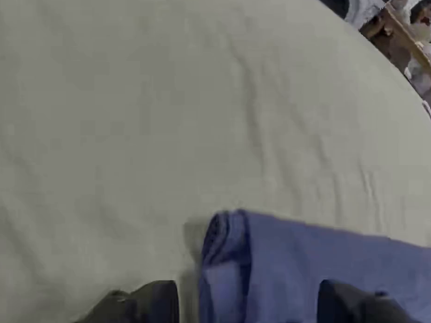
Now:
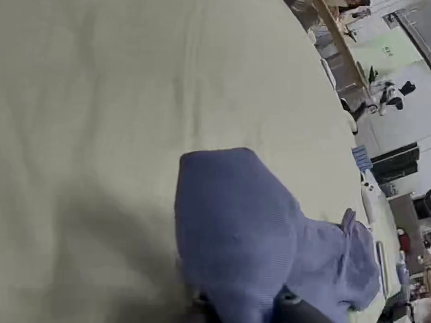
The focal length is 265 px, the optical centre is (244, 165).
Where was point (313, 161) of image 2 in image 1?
out of view
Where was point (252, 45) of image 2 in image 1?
[383, 121]
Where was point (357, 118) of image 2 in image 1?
out of view
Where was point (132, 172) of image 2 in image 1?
[359, 228]
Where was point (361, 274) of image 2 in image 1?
out of view
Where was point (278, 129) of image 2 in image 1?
[410, 187]
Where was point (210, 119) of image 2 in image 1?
[380, 191]
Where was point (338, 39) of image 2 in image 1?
[429, 70]
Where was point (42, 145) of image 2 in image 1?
[328, 219]
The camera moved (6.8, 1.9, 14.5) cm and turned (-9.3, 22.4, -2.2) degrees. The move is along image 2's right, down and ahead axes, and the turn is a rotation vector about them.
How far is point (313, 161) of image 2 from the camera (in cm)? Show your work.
Same point in image 1: out of view, so can't triangulate
Depth by eye ≈ 40.8 cm
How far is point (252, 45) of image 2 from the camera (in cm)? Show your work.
Same point in image 1: (383, 121)
Lens distortion: too large to triangulate
Depth by eye ≈ 36.2 cm
